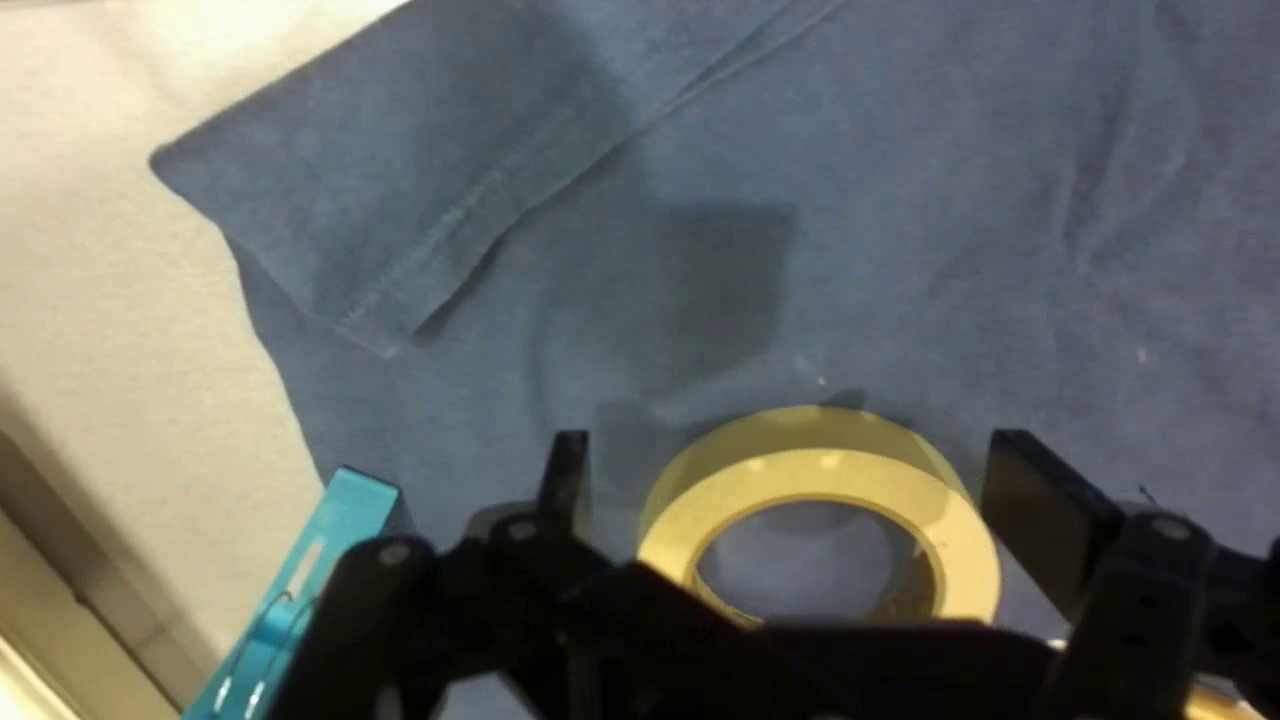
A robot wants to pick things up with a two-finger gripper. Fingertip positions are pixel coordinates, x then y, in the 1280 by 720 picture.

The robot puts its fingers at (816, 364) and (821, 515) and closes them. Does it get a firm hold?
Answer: Yes

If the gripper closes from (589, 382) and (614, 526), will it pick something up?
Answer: No

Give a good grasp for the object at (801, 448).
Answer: [[832, 504], [911, 400]]

